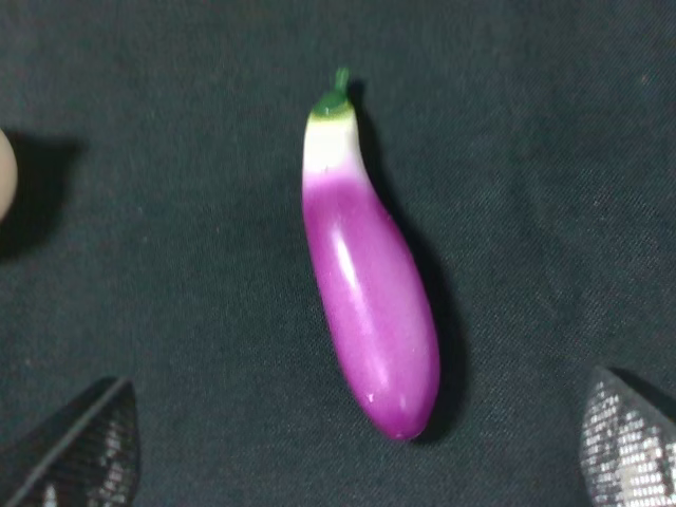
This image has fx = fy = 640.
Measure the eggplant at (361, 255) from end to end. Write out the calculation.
Actual size ~ 18.4 cm
Endpoints: (319, 100), (412, 438)
Size in the image = sqrt((412 - 319)**2 + (438 - 100)**2) = 351 px
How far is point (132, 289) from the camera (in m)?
0.354
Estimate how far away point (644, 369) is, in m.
0.325
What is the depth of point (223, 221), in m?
0.360
